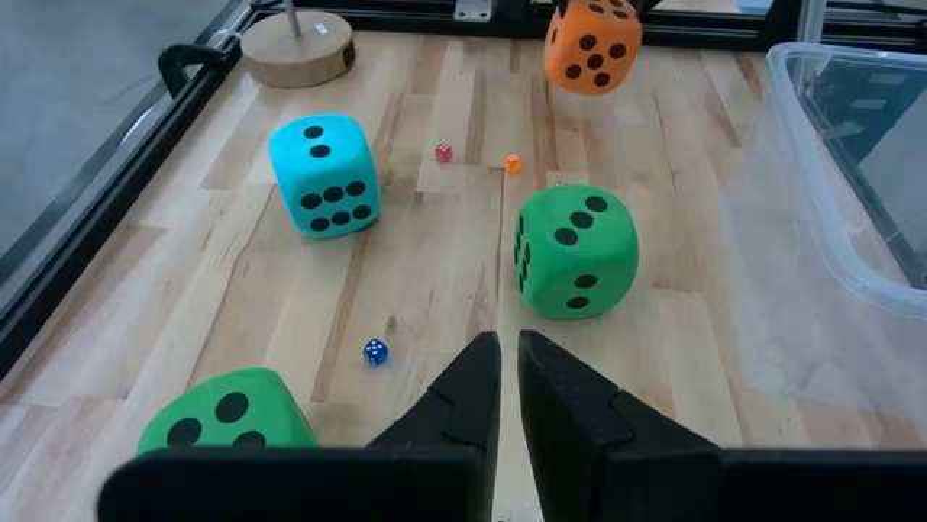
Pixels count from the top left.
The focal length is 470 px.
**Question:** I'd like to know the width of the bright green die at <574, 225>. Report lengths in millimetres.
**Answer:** 90 mm

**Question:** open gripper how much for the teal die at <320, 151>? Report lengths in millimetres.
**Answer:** 75 mm

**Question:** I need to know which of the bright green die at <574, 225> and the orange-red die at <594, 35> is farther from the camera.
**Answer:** the orange-red die

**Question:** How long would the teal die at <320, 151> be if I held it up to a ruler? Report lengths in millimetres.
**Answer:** 106 mm

